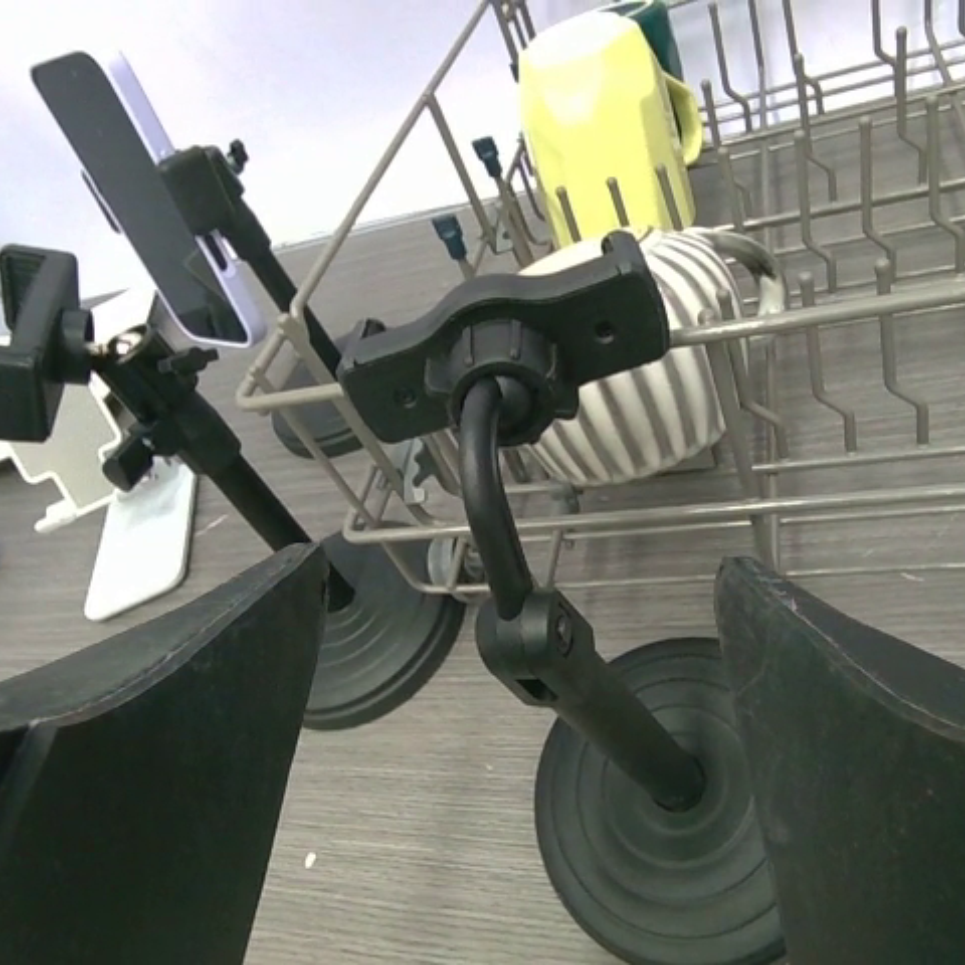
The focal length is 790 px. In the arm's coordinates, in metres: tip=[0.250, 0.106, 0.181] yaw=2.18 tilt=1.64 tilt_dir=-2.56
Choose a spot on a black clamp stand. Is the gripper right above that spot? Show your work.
Black clamp stand: at (646, 823)
Where the gripper would land: (553, 633)
Gap right in the image ≈ -0.014 m, ignoring height (the point only appears right of the landing spot because of the viewpoint)
Gap up in the image ≈ 0.010 m, ignoring height (the point only appears below the landing spot because of the viewpoint)
Image right, in the arm's axes = (cos(yaw), sin(yaw)) = (cos(2.18), sin(2.18)) = (-0.572, 0.820)
Image up, in the arm's axes = (-sin(yaw), cos(yaw)) = (-0.820, -0.572)
Move = gap right · image right + gap up · image up = -0.014 · (-0.572, 0.820) + 0.010 · (-0.820, -0.572) = (0.000, -0.017) m
Goal = tip + move = (0.250, 0.106) + (0.000, -0.017) = (0.250, 0.089) m
Length of the move = √(0.000² + (-0.017)²) = 0.017 m
Lined up (within 0.02 m)? 0.017 < 0.02, so yes
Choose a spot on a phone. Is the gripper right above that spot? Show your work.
Phone: at (97, 101)
Where the gripper would land: (553, 633)
Gap right in the image ≈ -0.180 m
Gap up in the image ≈ 0.267 m
Image right, in the arm's axes = (cos(yaw), sin(yaw)) = (cos(2.18), sin(2.18)) = (-0.572, 0.820)
Image up, in the arm's axes = (-sin(yaw), cos(yaw)) = (-0.820, -0.572)
Move = gap right · image right + gap up · image up = -0.180 · (-0.572, 0.820) + 0.267 · (-0.820, -0.572) = (-0.116, -0.300) m
Goal = tip + move = (0.250, 0.106) + (-0.116, -0.300) = (0.134, -0.194) m
Length of the move = √((-0.116)² + (-0.300)²) = 0.322 m
Lined up (within 0.02 m)? 0.322 ≥ 0.02, so no
